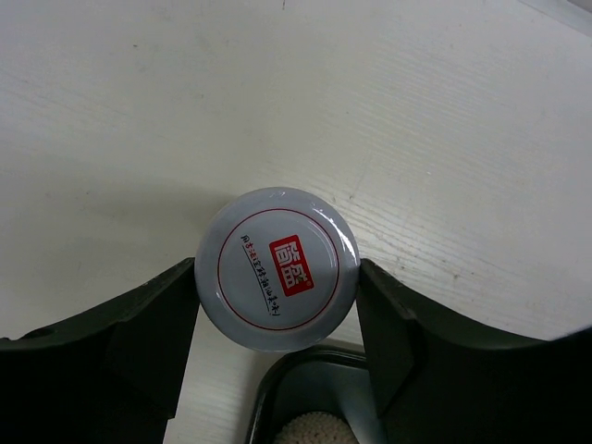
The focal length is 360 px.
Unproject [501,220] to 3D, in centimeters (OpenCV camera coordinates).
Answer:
(14.9, -0.5, 25.1)

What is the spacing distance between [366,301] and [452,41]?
0.210 m

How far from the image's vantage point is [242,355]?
22.4 cm

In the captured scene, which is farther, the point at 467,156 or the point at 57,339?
the point at 467,156

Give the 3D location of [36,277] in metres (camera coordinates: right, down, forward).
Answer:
(-0.146, 0.029, 0.206)

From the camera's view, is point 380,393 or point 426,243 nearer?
point 380,393

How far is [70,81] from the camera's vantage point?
20.8 cm

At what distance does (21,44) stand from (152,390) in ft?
0.711

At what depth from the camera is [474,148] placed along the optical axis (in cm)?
24.7

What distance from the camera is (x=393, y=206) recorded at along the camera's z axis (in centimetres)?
23.9

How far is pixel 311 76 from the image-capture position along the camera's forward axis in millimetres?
229

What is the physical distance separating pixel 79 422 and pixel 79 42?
0.219 m

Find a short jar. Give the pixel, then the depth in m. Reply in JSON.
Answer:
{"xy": [277, 280], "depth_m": 0.130}

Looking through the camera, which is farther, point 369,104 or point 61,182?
point 369,104

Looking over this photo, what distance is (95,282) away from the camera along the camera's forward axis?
0.692 ft

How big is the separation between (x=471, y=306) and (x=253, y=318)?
7.24 inches

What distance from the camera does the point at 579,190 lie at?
26.0 centimetres

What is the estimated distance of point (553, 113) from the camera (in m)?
0.257
